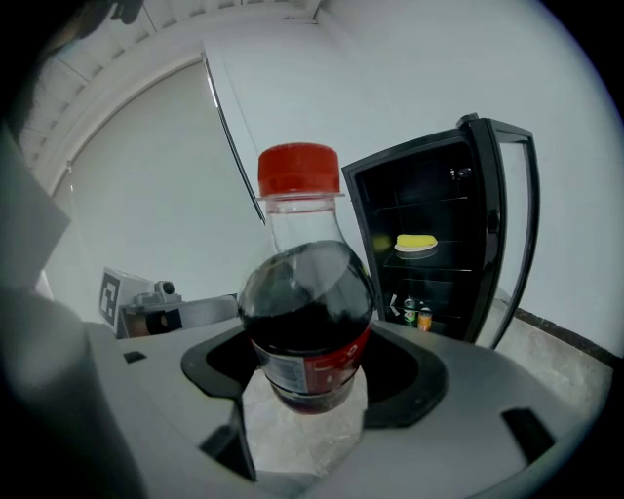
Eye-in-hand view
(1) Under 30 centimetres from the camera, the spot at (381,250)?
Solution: No.
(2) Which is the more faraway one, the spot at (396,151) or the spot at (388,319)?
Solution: The spot at (388,319).
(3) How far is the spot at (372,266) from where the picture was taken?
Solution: 52 centimetres.
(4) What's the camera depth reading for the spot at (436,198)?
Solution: 49 centimetres.
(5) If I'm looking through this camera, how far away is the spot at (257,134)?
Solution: 66 centimetres.
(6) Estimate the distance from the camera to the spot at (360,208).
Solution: 45 centimetres.
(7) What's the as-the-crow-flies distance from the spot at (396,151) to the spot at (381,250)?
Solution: 35 centimetres.
